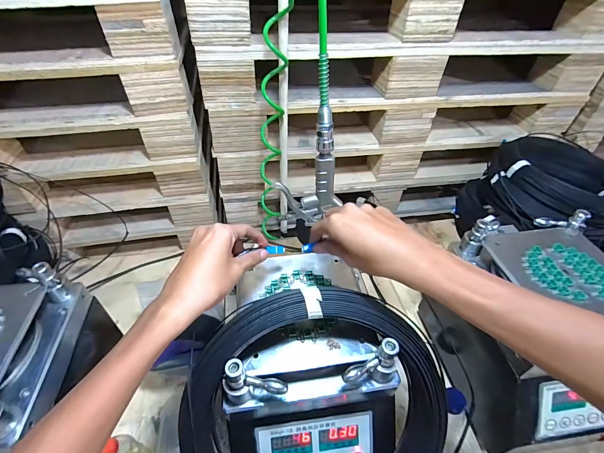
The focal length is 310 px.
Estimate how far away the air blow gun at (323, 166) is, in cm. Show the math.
Edge pixels: (320, 106), (331, 209)
Actual size ≈ 14.2 cm
Size in pixels = √((331 − 320)² + (209 − 106)²) = 104 px
Distance from the camera = focal length × actual size ÷ size in pixels = 310 × 14.2 ÷ 104 = 42.3 cm
